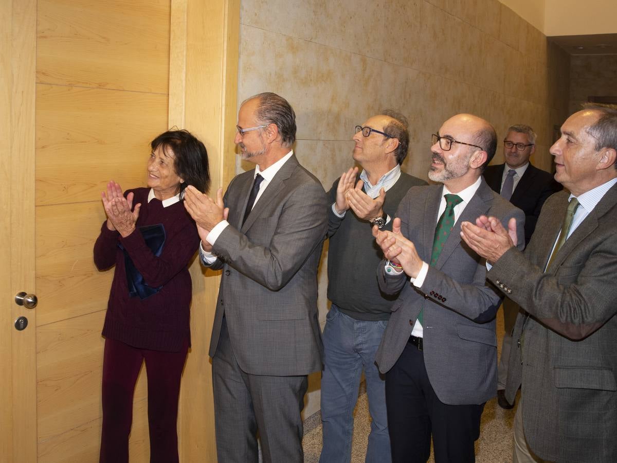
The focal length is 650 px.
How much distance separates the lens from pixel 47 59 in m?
2.72

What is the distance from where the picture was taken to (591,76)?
33.6 ft

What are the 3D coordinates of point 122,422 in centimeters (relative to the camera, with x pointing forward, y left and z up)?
(302, 87, -89)

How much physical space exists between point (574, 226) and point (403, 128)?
1147 millimetres

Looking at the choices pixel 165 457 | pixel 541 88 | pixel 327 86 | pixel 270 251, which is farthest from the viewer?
pixel 541 88

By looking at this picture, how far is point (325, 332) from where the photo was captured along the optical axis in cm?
340

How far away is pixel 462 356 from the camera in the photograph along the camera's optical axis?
258cm

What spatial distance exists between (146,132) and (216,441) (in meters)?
1.55

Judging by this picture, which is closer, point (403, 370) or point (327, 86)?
point (403, 370)

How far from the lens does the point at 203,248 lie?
2.87 meters

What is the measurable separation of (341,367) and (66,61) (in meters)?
1.94

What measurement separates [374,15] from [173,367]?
108 inches

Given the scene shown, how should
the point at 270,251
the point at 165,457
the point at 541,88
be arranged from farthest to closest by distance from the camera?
the point at 541,88
the point at 165,457
the point at 270,251

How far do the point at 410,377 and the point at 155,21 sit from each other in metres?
2.11

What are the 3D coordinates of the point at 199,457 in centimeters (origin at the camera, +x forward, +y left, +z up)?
(345, 58, -120)

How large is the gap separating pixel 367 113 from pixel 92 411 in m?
2.58

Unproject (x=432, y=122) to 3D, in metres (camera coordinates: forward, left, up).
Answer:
(5.38, -1.01, 0.89)

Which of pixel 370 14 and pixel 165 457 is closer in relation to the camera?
pixel 165 457

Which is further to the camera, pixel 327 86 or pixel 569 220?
pixel 327 86

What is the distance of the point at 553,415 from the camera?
2.35 meters

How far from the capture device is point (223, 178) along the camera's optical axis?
3231 millimetres

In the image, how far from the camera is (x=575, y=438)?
91.7 inches

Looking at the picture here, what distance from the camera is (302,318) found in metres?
2.73
